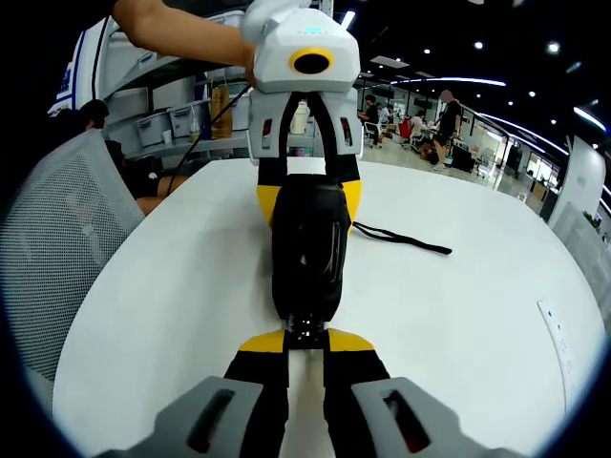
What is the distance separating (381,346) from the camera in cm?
12.4

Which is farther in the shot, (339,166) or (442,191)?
(442,191)

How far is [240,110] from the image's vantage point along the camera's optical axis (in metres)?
0.921

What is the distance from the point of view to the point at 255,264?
18.4 cm

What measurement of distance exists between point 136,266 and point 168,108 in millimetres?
1392

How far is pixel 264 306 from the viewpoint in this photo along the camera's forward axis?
0.487 ft

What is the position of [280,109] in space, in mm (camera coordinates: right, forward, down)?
(-23, 136, -101)

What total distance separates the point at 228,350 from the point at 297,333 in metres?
0.053

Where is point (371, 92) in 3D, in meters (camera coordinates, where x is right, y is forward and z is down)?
(1.719, 4.297, -3.936)

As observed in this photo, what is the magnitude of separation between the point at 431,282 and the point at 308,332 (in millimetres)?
136

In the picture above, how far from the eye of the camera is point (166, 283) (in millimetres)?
154

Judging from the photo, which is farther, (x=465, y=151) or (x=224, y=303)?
(x=465, y=151)

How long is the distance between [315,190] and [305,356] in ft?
0.349

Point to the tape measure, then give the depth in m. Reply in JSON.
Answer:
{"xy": [307, 247], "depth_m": 0.109}

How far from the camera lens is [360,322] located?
141 millimetres

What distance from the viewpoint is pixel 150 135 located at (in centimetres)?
96.2

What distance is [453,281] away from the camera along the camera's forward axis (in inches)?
6.74

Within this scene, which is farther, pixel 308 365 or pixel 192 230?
pixel 192 230
